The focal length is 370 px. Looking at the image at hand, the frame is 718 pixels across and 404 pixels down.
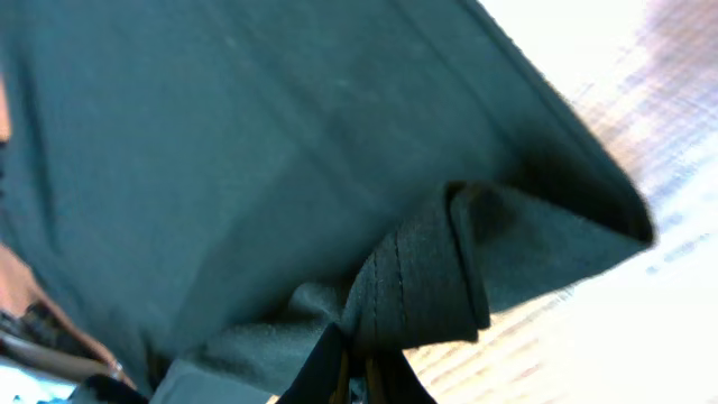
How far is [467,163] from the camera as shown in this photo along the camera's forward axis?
0.15m

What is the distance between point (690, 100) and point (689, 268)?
0.06m

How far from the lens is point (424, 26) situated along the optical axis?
134 millimetres

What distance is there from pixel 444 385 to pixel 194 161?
205 millimetres

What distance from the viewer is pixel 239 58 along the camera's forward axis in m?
0.18

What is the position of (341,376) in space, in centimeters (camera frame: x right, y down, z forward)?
(-0.2, 3.1, 6.3)

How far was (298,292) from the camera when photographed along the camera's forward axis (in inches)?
9.34

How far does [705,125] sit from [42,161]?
45.5cm

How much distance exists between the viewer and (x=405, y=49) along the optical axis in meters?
0.14

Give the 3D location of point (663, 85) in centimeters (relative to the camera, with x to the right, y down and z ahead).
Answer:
(9.2, -3.4, 10.8)

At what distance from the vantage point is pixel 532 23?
0.12 metres

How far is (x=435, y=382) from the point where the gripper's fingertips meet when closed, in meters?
0.14

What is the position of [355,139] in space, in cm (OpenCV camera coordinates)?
(0.0, -2.8, 17.0)

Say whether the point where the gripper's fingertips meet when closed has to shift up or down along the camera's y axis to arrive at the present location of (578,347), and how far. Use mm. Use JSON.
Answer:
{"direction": "down", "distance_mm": 29}

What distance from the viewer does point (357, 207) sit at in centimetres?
18.8

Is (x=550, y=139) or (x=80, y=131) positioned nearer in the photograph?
(x=550, y=139)

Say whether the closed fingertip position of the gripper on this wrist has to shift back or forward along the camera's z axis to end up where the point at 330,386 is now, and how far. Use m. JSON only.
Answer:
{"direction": "back", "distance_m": 0.036}

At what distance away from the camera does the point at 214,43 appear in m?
0.18

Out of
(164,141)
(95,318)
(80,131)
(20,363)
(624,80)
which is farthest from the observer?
(20,363)

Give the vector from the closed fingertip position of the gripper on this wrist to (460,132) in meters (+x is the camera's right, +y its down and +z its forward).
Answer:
(0.043, -0.062, 0.053)

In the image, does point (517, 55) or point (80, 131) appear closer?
point (517, 55)

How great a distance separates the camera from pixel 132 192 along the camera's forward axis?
0.29 m

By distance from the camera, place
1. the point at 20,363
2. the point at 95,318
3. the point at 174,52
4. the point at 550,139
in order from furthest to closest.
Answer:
the point at 20,363 > the point at 95,318 > the point at 174,52 > the point at 550,139

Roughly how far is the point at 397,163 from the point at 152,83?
0.532ft

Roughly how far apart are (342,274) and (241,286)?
3.87 inches

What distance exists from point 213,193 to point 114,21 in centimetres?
11.5
